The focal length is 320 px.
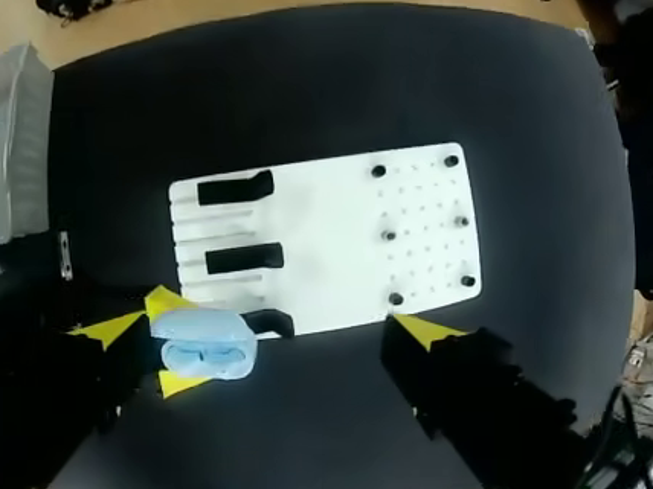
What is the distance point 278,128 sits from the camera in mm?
291

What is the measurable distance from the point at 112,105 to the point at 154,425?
36.6cm

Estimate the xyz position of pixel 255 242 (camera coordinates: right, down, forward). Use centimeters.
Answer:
(-6.4, -0.1, 28.7)

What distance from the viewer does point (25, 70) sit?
19.4 centimetres

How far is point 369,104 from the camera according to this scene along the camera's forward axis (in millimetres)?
300

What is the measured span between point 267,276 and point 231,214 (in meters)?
0.066

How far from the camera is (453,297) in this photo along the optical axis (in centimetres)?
30.9

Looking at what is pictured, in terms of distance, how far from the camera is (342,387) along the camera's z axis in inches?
11.97

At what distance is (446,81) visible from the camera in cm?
30.8

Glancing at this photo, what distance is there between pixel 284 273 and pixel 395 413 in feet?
0.651

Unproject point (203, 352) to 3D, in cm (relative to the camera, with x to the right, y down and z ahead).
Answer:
(-6.0, 5.6, 14.8)

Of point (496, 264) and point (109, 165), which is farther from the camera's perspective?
point (496, 264)

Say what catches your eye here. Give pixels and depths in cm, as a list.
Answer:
- case [208, 345]: 14.8 cm

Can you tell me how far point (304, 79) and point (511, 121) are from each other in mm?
248

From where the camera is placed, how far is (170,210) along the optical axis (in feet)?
0.920

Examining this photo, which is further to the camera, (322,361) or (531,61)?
(531,61)

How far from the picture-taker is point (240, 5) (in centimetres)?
98.5
